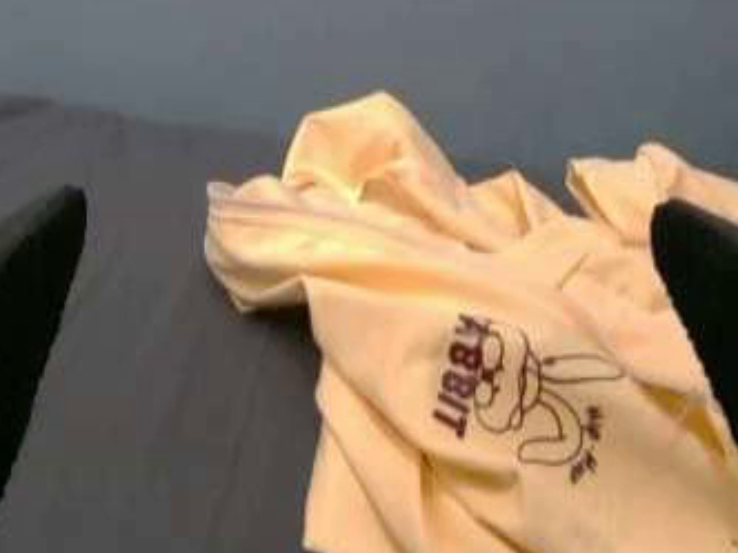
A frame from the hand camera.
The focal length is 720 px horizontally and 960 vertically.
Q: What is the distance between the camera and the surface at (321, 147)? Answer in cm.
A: It's 54.2 cm away.
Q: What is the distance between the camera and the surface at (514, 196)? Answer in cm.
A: It's 53.9 cm away.
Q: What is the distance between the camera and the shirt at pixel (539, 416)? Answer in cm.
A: It's 34.3 cm away.
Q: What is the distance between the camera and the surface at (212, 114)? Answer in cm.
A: It's 79.3 cm away.
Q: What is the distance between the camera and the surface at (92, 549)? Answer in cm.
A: It's 34.3 cm away.
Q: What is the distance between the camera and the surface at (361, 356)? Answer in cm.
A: It's 37.6 cm away.
